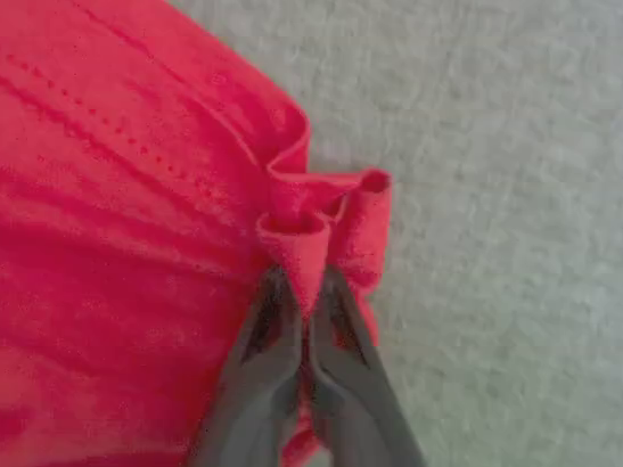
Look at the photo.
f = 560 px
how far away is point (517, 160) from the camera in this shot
Roughly 100 millimetres
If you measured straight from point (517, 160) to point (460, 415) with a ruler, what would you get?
Roughly 46 millimetres
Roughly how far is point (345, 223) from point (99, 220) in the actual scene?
Roughly 40 millimetres
